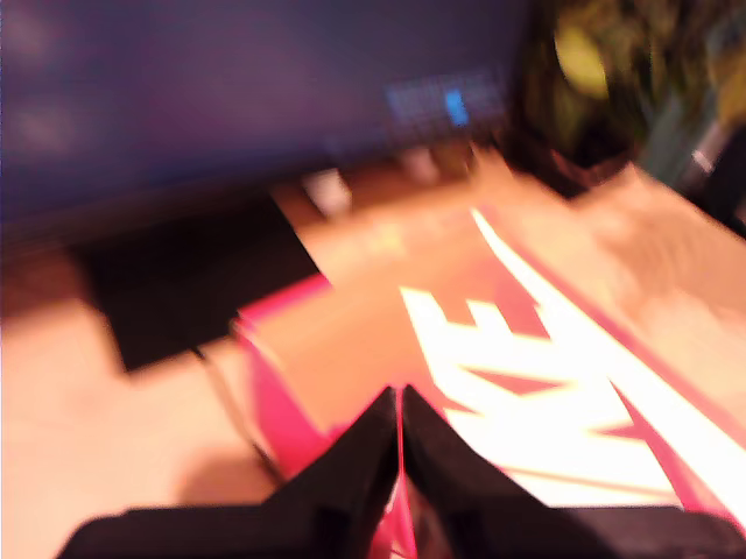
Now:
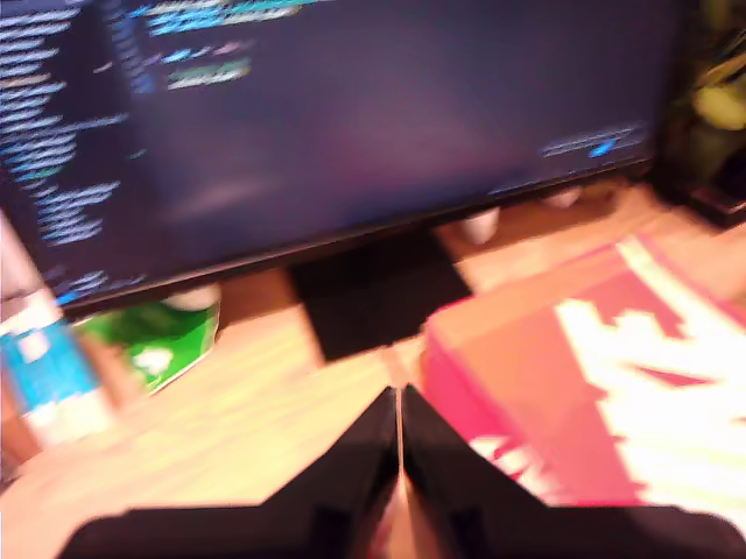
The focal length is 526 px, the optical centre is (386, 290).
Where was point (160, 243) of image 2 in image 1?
out of view
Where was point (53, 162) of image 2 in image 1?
out of view
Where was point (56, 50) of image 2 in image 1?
out of view
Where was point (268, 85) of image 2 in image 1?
out of view
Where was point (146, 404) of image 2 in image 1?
out of view
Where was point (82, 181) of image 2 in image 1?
out of view
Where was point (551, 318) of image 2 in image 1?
[392, 313]
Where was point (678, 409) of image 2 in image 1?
[527, 417]
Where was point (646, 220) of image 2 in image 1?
[500, 185]
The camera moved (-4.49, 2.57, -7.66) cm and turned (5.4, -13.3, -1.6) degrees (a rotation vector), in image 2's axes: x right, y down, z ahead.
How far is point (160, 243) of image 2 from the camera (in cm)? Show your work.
Same point in image 1: out of view, so can't triangulate
Depth by eye ≈ 38.9 cm
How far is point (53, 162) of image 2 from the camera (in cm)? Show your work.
Same point in image 1: out of view, so can't triangulate
Depth by eye ≈ 32.8 cm
